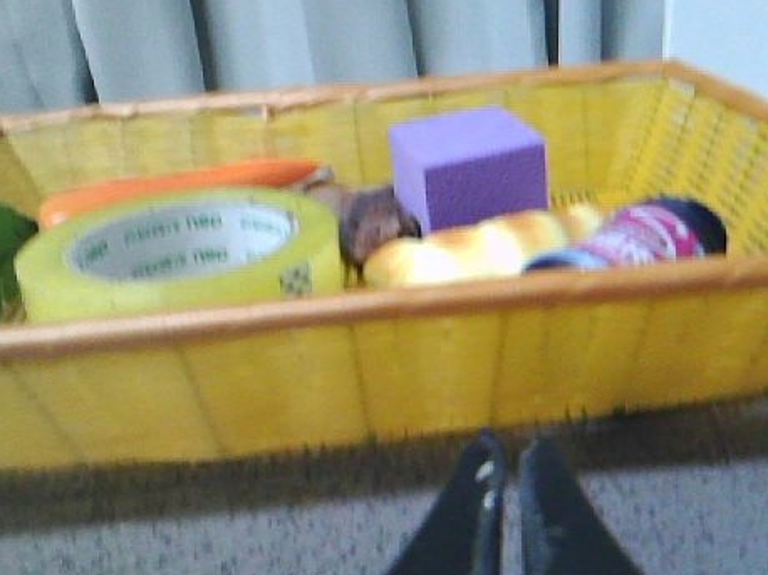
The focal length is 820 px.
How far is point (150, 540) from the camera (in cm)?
24.1
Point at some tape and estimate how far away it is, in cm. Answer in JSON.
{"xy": [180, 250], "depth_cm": 34.5}
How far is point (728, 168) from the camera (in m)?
0.377
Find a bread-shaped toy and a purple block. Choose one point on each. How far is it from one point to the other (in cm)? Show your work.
Bread-shaped toy: pixel (492, 248), depth ≈ 32.0 cm
Purple block: pixel (470, 166), depth ≈ 36.1 cm
Gap across the image ≈ 3.9 cm
Depth gap = 36.1 − 32.0 = 4.1 cm
Straight-line distance = √(gap across the image² + depth gap²) = √(3.9² + 4.1²) = 5.7 cm
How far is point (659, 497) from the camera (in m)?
0.250
